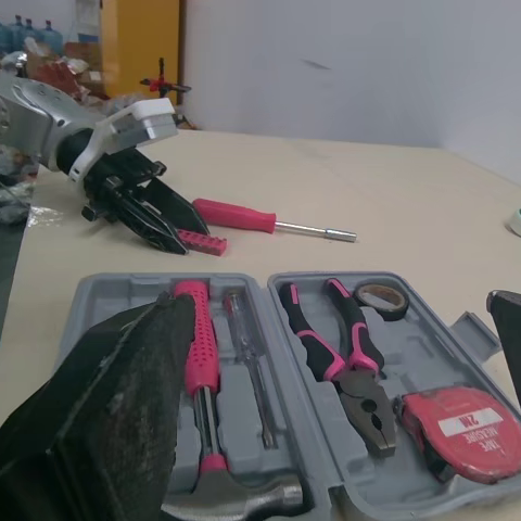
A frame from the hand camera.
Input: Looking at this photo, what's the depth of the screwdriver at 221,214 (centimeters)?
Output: Estimated at 42.0 cm.
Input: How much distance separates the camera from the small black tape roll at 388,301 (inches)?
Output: Estimated at 13.3 in.
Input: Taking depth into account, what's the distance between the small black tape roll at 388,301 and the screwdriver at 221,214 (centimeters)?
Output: That's roughly 18.7 cm.
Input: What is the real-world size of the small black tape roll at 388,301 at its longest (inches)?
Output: Maybe 1.7 in.
